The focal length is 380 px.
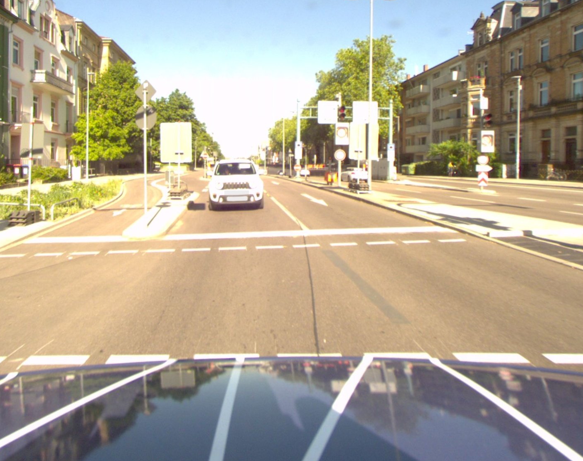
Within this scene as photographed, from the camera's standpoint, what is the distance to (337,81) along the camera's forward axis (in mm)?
56707

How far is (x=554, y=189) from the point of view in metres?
25.9

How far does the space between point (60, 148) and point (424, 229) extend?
35172mm

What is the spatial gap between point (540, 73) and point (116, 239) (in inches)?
1570

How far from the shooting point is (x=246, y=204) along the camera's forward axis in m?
12.8

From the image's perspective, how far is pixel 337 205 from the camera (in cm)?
1421

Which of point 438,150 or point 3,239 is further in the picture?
point 438,150

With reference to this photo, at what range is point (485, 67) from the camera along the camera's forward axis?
42129 millimetres

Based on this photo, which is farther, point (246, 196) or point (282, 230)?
point (246, 196)

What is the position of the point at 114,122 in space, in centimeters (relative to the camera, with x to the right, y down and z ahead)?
(-1816, -1088, 3539)

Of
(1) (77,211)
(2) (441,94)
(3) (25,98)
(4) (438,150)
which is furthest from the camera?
(2) (441,94)

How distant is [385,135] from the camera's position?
59.4 metres

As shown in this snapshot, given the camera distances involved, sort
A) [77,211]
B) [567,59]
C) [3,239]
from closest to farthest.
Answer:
1. [3,239]
2. [77,211]
3. [567,59]

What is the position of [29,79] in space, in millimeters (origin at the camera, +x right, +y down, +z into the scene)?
(-21319, -11987, 26597)

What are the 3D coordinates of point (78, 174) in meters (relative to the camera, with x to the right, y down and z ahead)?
(-17.26, -4.32, 28.18)

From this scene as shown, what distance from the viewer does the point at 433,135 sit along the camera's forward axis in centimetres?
5370

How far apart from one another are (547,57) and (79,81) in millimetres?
46069

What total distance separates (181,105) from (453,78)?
1744 inches

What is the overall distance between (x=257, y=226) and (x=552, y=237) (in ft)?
19.7

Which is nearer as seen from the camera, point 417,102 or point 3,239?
point 3,239

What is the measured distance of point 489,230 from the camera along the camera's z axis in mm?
8896

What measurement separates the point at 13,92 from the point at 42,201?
2075 cm

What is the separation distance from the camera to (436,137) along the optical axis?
53.1 meters
